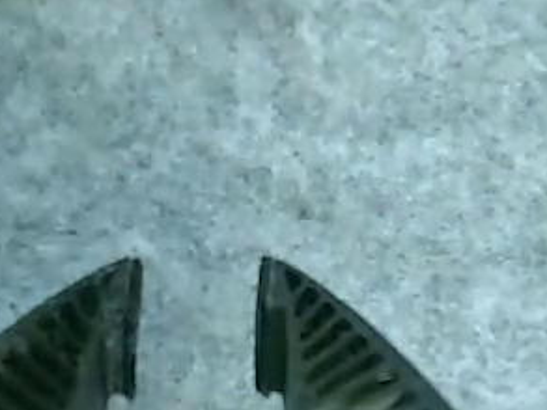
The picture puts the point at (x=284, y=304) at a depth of 12 cm.
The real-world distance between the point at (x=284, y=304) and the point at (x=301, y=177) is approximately 3 cm.
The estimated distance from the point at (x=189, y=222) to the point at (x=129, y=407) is 3 cm.
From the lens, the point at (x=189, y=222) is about 14 cm away.
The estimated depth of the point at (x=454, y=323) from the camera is 14 cm.
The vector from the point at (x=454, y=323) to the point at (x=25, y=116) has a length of 8 cm.
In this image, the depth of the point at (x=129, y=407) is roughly 13 cm.
